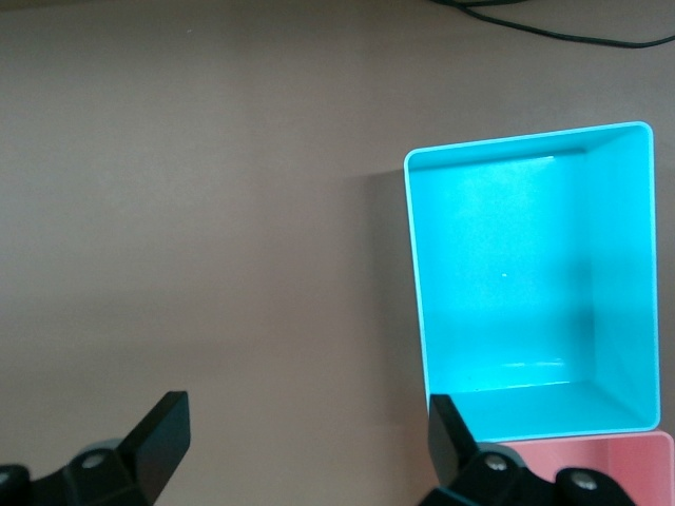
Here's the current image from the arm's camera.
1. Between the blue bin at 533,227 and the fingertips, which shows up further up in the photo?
The blue bin at 533,227 is further up in the photo.
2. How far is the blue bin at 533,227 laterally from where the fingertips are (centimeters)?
It comes to 25.4 cm to the right.
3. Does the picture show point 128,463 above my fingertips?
No.
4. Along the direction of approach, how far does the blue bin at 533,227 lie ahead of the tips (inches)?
Still 13.7 in.
